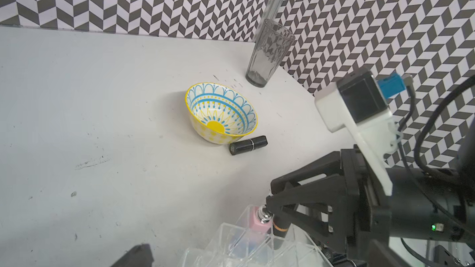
(1) How far to the left or right of where the gripper is pointing is the chrome collar seen at (264, 217)?
Solution: Relative to the jaws, the side-to-side position of the chrome collar seen at (264, 217) is 14 millimetres right.
(2) How far ahead, along the approach direction, is the chrome collar seen at (264, 217) from the gripper fingers?
Solution: The chrome collar seen at (264, 217) lies ahead of the gripper tips, along the gripper axis, by 103 millimetres.
